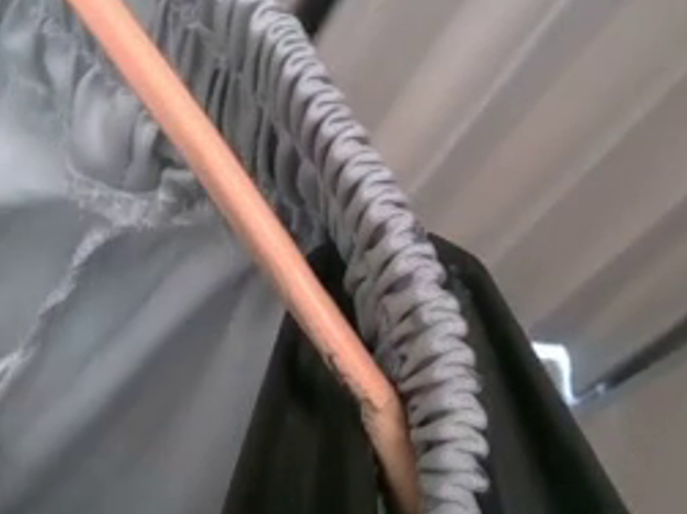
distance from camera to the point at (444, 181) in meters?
1.42 m
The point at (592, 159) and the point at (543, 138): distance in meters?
0.09 m
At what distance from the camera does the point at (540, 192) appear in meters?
1.44 m
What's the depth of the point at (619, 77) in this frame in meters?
1.27 m
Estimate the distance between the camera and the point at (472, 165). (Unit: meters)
1.40 m
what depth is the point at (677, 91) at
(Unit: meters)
1.28 m
